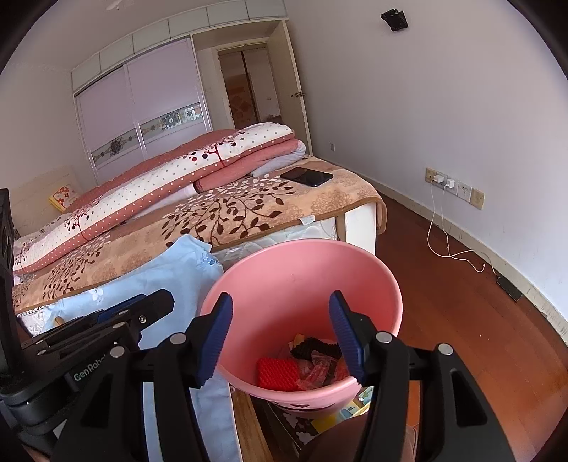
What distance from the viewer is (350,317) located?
94 millimetres

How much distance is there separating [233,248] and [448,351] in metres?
0.465

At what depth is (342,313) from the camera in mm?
99

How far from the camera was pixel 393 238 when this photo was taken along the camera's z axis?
106.0cm

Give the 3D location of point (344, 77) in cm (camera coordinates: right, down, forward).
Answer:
(50.7, -134.3, 136.8)

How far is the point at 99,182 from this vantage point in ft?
6.809

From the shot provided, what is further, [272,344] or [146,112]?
[146,112]

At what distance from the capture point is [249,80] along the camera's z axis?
8.968 ft

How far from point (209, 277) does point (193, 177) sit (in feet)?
1.339

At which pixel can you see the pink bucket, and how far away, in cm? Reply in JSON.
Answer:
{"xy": [305, 284], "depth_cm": 34.3}

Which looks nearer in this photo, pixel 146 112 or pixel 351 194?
pixel 351 194

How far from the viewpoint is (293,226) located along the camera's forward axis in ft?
1.640

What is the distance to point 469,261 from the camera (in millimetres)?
773

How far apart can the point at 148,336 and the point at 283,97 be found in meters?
3.217

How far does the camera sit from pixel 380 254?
98.0 centimetres

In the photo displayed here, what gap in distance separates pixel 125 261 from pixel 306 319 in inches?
17.82

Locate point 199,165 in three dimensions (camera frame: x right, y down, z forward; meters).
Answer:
(-0.248, -0.228, 0.600)

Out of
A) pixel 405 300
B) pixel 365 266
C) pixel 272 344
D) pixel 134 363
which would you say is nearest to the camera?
pixel 134 363
